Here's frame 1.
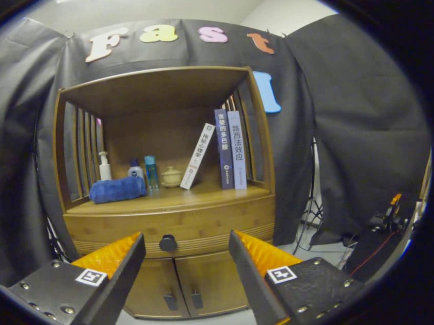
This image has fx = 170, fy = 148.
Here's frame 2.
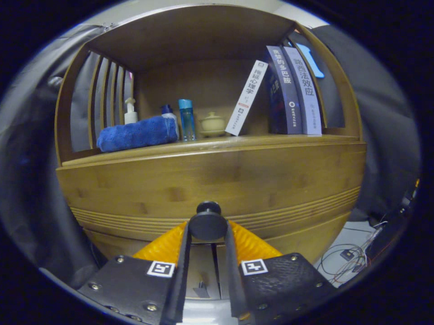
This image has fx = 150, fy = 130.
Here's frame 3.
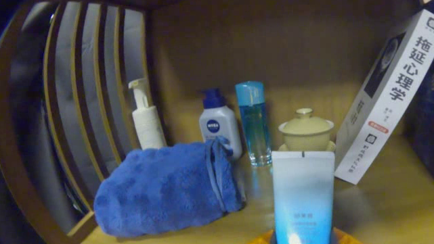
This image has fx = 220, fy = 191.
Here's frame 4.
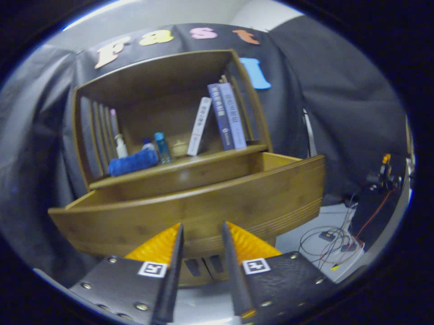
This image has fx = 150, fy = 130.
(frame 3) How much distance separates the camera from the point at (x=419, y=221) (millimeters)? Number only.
117
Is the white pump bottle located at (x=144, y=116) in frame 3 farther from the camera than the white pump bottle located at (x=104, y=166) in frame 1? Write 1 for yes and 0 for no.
0
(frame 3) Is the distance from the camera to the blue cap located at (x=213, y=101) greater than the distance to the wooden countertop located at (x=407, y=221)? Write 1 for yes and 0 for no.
1
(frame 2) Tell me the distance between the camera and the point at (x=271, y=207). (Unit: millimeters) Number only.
159
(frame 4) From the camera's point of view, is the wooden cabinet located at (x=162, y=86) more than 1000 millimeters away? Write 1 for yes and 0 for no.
0
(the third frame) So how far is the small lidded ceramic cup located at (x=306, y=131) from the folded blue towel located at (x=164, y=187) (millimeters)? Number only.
194
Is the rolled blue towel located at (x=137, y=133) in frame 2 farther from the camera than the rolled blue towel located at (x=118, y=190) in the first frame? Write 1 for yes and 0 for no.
0
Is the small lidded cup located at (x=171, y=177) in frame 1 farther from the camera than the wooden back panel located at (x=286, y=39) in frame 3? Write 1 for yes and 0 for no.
1
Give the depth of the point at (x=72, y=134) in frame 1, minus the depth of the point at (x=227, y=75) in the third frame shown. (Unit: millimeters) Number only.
174
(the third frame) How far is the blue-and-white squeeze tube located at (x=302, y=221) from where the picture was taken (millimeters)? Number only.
104
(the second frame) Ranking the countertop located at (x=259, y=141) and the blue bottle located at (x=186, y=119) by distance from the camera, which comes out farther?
blue bottle
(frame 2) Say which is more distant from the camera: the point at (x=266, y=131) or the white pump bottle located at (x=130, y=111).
point at (x=266, y=131)
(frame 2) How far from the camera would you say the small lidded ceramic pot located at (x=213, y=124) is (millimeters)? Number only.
391
